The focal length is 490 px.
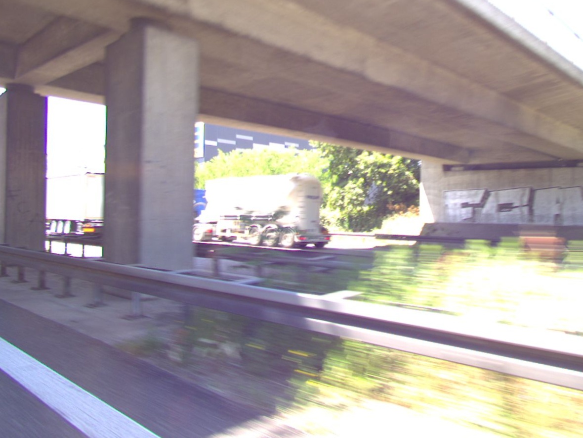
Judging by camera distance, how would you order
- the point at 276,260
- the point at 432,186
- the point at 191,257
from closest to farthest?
1. the point at 276,260
2. the point at 191,257
3. the point at 432,186

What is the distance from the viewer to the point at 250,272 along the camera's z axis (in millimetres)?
13219

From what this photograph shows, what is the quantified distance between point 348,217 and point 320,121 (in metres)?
4.75

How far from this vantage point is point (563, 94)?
1653cm

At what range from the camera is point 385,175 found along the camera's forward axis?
36193mm

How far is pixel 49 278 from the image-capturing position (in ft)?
39.6

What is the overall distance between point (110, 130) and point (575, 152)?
72.2 ft

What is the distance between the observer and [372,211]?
38163 mm

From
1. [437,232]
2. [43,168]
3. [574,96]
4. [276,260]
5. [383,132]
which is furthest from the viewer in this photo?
[437,232]

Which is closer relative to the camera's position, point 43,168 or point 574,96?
point 43,168

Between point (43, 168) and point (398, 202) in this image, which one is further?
point (398, 202)

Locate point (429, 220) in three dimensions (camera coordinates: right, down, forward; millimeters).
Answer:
(9450, 147, 32790)

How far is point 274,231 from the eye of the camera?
6.02 m

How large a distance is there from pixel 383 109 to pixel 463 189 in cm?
1320

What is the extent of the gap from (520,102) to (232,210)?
1525 centimetres

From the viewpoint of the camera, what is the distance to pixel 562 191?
2614 centimetres

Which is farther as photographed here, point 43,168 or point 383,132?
point 383,132

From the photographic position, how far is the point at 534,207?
27308 millimetres

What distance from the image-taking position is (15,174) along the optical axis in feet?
47.5

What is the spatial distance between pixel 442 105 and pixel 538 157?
1629 cm

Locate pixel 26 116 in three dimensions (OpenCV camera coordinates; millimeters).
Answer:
(-7229, -2778, 14628)

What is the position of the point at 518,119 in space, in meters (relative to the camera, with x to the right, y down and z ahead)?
(8.62, -3.68, 17.73)

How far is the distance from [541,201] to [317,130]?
14535 mm
